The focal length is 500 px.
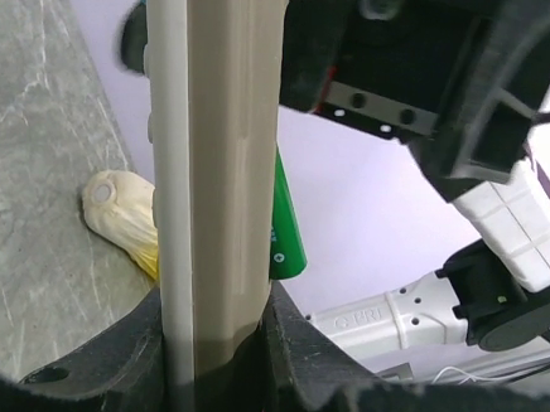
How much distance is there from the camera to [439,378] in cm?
80.5

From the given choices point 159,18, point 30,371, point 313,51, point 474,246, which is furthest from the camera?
point 474,246

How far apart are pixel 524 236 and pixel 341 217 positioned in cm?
41.2

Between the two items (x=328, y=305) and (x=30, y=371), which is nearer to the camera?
(x=30, y=371)

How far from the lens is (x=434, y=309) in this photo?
480 mm

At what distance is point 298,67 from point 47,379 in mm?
156

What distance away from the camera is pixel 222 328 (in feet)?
0.299

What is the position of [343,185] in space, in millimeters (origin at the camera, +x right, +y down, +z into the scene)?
(106, -31, 782)

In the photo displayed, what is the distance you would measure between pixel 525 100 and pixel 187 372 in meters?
0.143

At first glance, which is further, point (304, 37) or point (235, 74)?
point (304, 37)

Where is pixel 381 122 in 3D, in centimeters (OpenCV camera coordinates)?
(4.3, -3.3, 20.2)

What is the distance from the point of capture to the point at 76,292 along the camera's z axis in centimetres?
46.2

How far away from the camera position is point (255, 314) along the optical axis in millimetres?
99

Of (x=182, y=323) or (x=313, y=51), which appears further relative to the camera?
(x=313, y=51)

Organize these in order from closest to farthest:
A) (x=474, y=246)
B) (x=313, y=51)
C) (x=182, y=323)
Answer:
(x=182, y=323) < (x=313, y=51) < (x=474, y=246)

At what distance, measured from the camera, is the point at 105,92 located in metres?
0.759

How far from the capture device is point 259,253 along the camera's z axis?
9.5cm

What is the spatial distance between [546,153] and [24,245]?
0.739 meters

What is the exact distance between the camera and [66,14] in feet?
2.219

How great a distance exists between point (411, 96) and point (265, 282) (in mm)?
126

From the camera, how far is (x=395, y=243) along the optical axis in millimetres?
798

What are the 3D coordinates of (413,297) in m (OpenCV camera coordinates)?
(0.136, 0.092, 0.492)

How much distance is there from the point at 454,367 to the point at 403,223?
0.765ft
